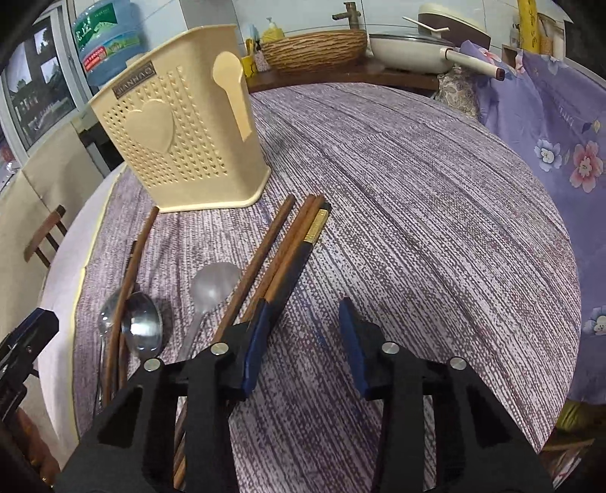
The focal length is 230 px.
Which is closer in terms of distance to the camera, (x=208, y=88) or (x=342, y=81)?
(x=208, y=88)

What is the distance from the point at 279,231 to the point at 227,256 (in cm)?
4.3

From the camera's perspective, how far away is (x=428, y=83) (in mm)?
474

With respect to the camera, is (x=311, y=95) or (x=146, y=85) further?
(x=311, y=95)

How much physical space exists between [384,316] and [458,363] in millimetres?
58

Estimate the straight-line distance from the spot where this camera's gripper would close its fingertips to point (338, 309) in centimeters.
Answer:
1.9

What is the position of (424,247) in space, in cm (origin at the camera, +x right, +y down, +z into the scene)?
(8.1, 0.1, 14.2)

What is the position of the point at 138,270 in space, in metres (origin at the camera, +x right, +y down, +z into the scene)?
(-0.153, 0.024, 0.176)

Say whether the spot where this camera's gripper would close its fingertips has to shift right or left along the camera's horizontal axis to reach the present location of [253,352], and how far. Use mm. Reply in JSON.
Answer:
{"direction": "left", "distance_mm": 20}

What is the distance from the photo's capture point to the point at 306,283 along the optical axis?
14.3 cm

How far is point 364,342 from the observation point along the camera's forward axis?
8.4cm

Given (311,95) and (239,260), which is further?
(311,95)

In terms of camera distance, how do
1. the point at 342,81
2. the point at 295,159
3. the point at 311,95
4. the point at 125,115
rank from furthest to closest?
the point at 342,81
the point at 311,95
the point at 295,159
the point at 125,115

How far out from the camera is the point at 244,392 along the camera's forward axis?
64mm

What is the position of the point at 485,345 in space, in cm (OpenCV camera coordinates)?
(10.3, 5.7, 9.3)

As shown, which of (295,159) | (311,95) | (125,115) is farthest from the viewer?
(311,95)

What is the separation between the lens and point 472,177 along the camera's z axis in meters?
0.178

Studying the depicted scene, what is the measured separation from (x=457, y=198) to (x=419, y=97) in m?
0.303

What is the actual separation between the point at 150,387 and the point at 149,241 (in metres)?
0.189

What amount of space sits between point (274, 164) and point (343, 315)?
18.2cm

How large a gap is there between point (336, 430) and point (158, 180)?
0.244 meters

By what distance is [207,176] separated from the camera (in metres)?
0.180

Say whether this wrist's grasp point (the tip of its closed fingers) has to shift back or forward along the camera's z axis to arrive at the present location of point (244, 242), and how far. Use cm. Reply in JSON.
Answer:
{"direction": "forward", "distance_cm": 4.4}

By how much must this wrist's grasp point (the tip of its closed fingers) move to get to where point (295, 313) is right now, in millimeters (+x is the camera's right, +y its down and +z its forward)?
(-6, 3, 2)

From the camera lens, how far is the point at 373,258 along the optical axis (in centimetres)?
14.5

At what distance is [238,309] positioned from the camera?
0.446ft

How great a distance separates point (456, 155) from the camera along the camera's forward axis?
0.202 metres
